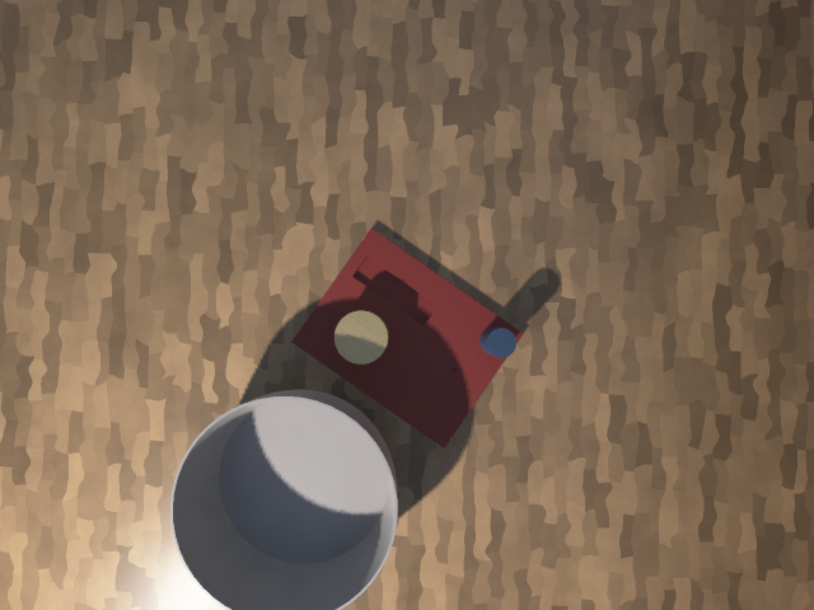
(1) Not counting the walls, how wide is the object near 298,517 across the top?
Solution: around 200mm
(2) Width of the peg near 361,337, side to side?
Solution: around 54mm
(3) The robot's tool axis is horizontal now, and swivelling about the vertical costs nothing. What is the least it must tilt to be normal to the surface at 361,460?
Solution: around 90 deg
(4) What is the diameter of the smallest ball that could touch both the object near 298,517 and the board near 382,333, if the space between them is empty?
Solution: around 18mm
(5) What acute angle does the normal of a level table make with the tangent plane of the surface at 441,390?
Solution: around 90 deg
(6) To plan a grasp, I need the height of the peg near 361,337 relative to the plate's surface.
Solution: around 36mm
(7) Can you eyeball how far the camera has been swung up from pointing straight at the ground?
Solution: around 1 deg
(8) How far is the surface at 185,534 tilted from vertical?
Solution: around 1 deg
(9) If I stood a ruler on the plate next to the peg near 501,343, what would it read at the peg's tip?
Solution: around 50mm
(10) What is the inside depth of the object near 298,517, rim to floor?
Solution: around 94mm
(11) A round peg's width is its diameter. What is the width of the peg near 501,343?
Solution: around 29mm
